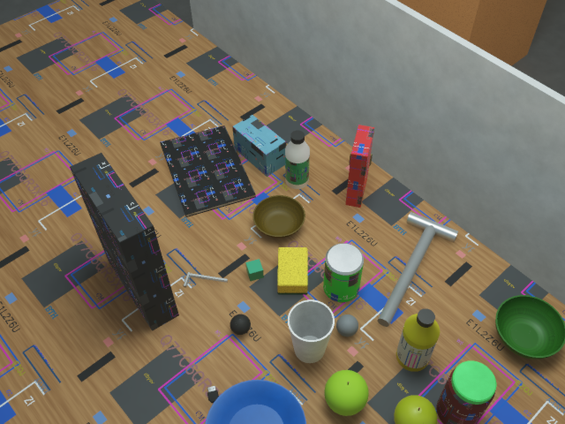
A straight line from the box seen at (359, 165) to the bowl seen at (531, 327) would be 0.47 m long.
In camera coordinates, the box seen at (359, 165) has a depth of 1.31 m.
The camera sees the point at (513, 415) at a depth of 1.12 m.
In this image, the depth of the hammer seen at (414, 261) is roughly 1.29 m.
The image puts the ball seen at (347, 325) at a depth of 1.19 m.
